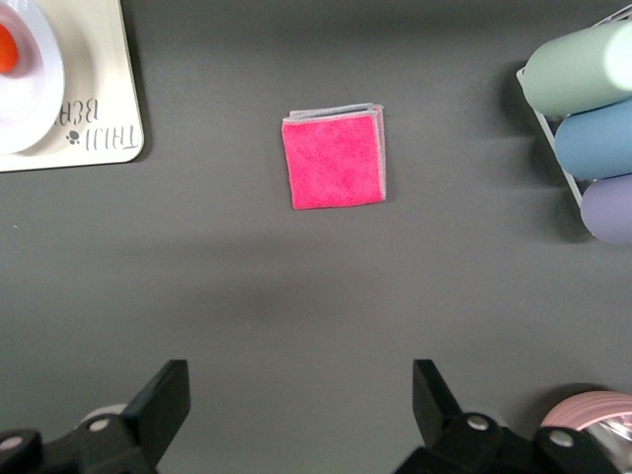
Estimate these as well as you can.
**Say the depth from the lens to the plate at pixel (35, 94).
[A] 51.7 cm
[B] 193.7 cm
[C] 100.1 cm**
A

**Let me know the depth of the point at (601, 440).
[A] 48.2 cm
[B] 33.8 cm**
A

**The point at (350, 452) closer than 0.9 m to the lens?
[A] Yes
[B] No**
A

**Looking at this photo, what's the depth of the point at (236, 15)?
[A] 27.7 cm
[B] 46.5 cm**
B

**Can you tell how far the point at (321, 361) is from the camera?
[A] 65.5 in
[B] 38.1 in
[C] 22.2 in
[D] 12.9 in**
C

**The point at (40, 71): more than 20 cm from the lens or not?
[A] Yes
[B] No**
A

